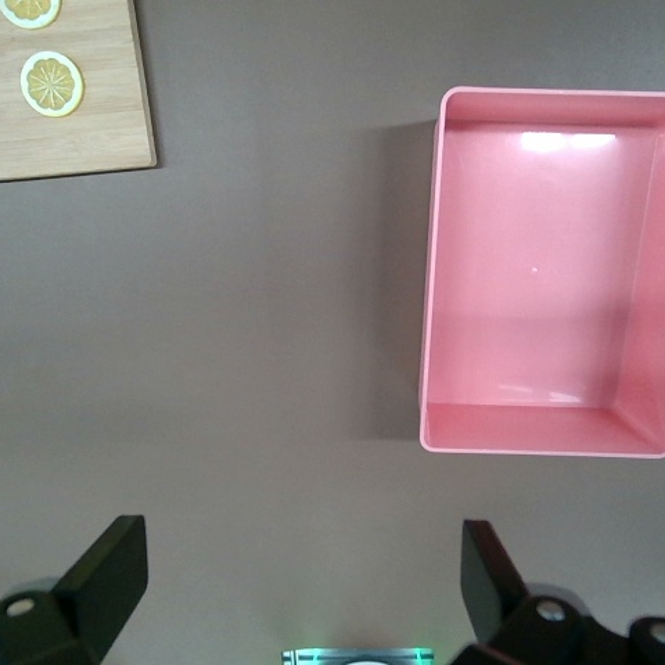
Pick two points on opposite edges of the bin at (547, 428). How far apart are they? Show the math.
Physical size ≈ 32.5 cm
Edges: (566, 454), (589, 92)
Size in pixels = √((589 − 566)² + (454 − 92)²) = 363 px
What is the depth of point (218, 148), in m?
0.540
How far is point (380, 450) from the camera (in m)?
0.618
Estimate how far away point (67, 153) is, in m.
0.534
